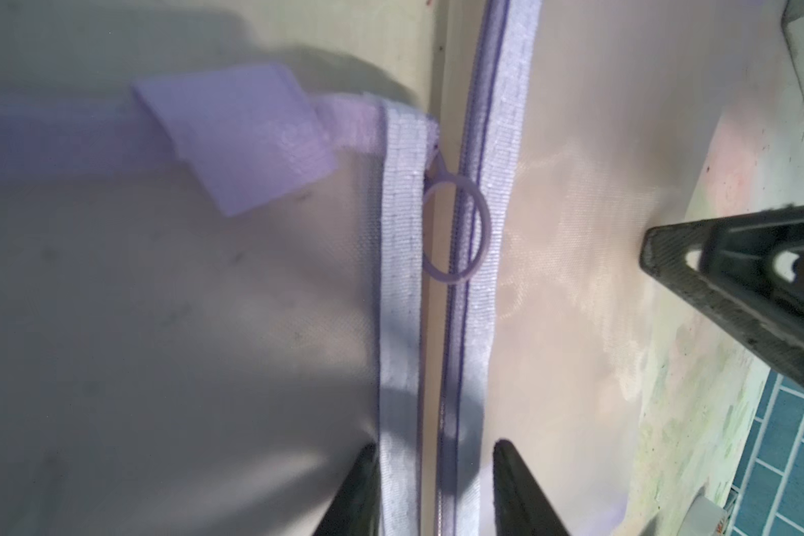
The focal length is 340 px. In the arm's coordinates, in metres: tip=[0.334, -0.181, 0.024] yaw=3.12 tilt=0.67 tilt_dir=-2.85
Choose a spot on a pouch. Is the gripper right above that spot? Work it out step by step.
Pouch: at (568, 189)
Spot straight below the gripper: (437, 446)
Error right in the picture ≈ 0.051 m
Error up in the picture ≈ 0.062 m
Picture right, in the arm's axes = (cos(yaw), sin(yaw)) = (cos(3.12), sin(3.12)) = (-1.000, 0.022)
Picture up, in the arm's axes = (-sin(yaw), cos(yaw)) = (-0.022, -1.000)
Move = error right × picture right + error up × picture up = 0.051 × (-1.000, 0.022) + 0.062 × (-0.022, -1.000) = (-0.052, -0.061) m
Goal = tip + move = (0.334, -0.181) + (-0.052, -0.061) = (0.282, -0.242) m
Length of the move = √((-0.052)² + (-0.061)²) = 0.080 m
Lined up (within 0.02 m)? 0.080 ≥ 0.02, so no
